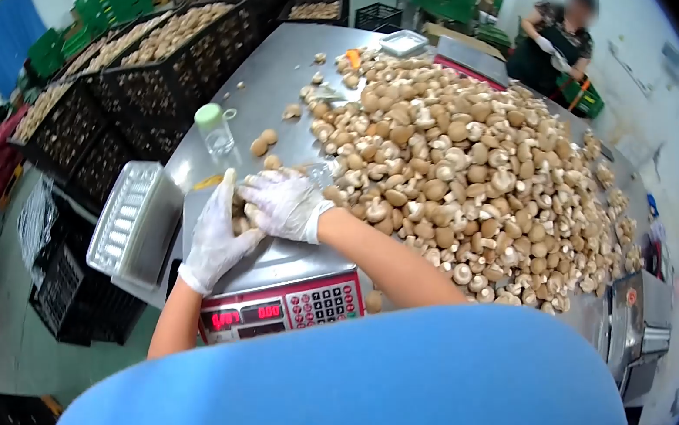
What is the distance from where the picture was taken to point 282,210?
1.211ft

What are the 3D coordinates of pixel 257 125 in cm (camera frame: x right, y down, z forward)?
(-22.8, -25.0, 70.8)

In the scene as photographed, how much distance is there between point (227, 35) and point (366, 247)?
938mm

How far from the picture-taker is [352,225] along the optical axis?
356mm

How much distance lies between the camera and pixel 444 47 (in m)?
0.849

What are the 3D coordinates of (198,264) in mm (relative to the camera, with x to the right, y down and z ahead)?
(-197, 71, 333)

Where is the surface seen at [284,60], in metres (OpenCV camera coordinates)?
(-0.183, -0.549, 0.841)

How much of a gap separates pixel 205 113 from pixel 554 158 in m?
0.777

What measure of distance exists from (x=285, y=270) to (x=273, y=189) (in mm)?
132

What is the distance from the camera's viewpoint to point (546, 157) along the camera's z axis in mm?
430

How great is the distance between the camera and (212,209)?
0.373m

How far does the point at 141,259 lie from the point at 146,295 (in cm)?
11.6

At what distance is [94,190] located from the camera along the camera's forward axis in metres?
0.846

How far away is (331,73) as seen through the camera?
830 mm

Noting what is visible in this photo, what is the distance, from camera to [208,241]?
1.154 ft

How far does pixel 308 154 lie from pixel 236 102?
0.339 m

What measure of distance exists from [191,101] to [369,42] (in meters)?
0.714

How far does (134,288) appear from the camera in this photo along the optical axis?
453mm
